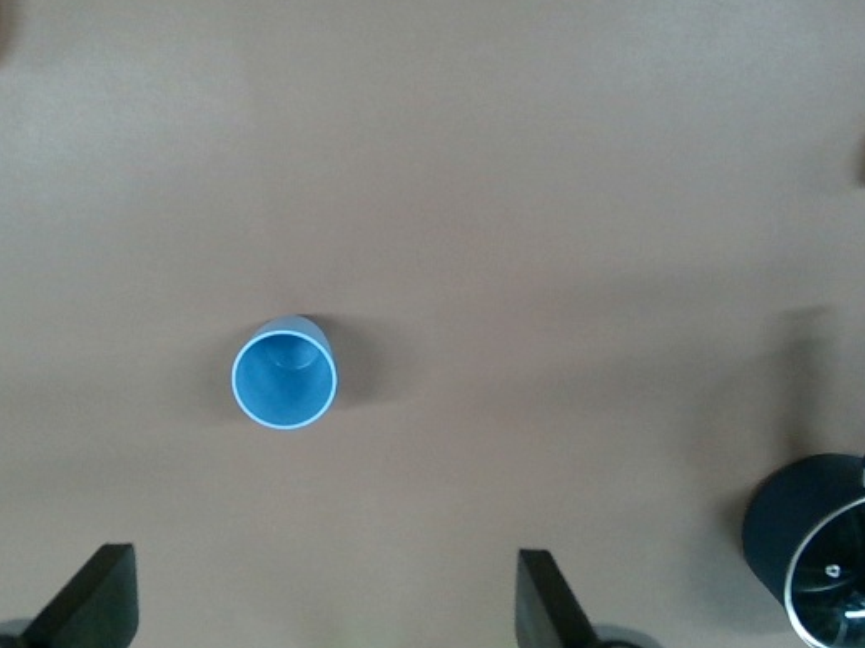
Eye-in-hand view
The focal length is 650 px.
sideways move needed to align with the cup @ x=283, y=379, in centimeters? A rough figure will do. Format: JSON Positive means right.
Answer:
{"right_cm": -7}
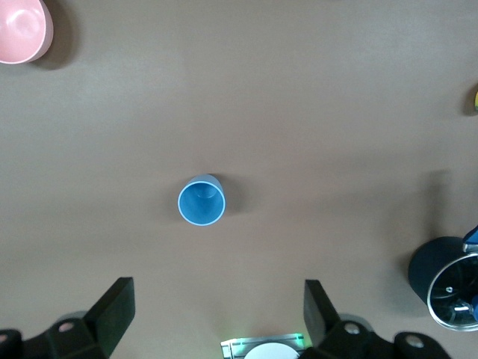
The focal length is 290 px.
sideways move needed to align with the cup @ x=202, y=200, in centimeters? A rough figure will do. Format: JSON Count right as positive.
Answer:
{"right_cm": -6}
